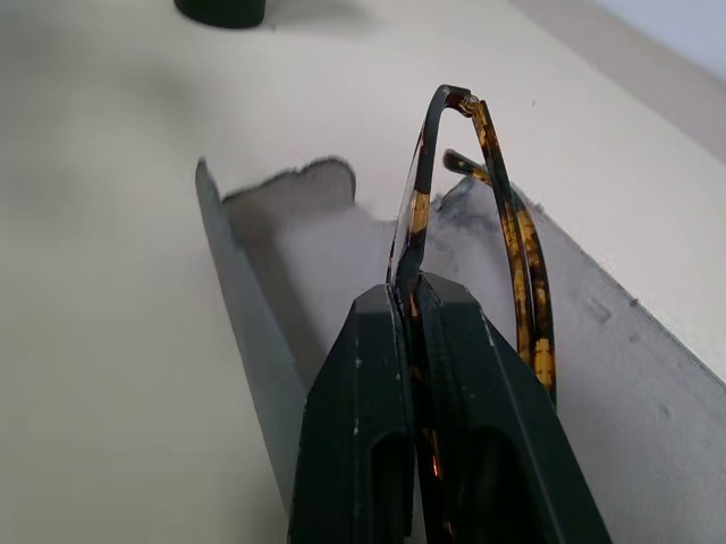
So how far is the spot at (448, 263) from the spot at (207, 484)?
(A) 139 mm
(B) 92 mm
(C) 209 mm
(B)
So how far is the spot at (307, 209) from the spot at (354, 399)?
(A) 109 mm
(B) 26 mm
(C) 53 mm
(A)
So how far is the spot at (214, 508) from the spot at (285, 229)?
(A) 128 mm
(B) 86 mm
(B)
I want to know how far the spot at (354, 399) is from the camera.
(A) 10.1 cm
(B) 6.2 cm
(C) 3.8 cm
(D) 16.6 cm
(B)
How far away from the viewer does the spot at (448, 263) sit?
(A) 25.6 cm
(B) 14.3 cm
(B)
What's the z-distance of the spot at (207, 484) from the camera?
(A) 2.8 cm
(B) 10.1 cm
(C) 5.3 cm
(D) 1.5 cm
(B)
